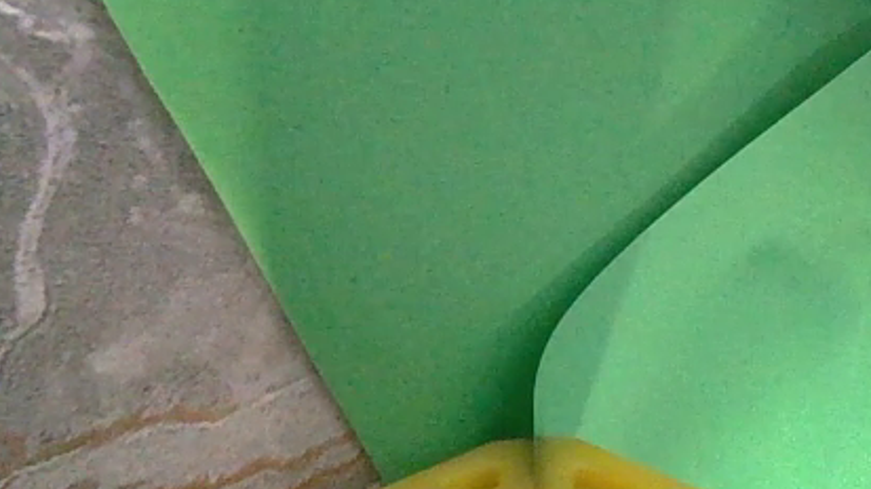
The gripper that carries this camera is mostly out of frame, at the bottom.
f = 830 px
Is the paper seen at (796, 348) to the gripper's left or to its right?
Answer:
It's right for the paper seen at (796, 348).
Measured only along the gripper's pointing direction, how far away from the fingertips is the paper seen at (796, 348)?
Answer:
Approx. 0.9 in.
